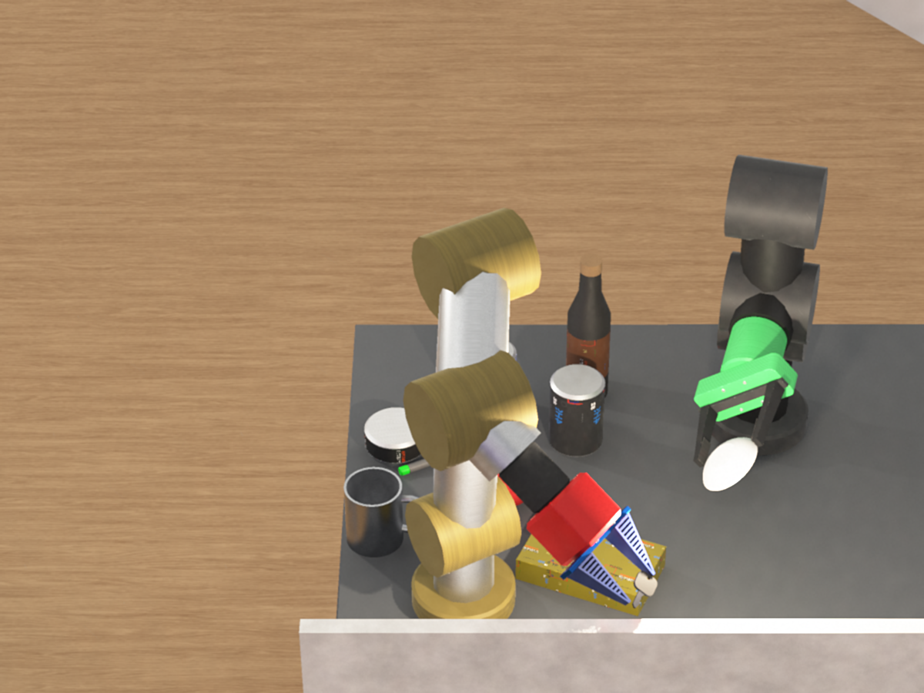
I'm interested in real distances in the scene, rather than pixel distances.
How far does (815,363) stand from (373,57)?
2.55 metres

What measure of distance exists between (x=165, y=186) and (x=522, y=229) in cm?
279.0

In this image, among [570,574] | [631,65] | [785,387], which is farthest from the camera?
[631,65]

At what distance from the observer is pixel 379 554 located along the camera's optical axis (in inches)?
120.47

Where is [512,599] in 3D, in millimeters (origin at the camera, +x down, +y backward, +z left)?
(320, -2966, -64)

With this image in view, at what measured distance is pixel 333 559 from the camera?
14.278 feet

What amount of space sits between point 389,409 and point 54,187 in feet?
7.36

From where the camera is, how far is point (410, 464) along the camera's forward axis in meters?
3.19

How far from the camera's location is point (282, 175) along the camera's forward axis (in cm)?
531.2

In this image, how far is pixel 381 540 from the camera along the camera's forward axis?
3046 millimetres

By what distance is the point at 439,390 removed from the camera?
2.47 m

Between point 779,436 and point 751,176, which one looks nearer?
point 751,176

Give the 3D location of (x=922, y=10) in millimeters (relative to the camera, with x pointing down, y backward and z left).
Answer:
(-814, -5686, -1114)

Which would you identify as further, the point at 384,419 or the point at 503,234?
the point at 384,419

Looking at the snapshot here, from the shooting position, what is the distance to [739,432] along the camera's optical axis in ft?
10.49

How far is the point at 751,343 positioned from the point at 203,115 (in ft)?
9.06

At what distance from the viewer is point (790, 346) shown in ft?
10.16
